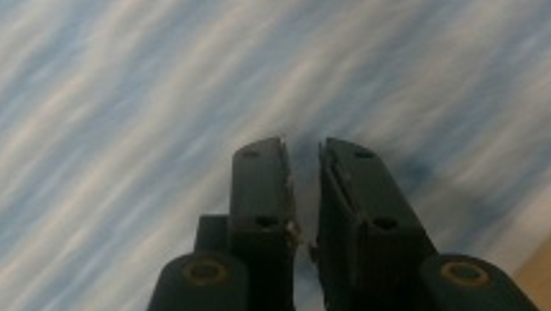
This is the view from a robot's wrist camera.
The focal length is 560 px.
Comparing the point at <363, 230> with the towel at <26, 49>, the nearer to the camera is the point at <363, 230>.
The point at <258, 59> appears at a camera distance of 125 mm.
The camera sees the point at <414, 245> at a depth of 76 mm.
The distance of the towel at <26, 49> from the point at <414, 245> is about 102 mm.
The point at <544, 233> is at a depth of 115 mm.
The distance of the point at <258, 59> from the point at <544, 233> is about 70 mm.
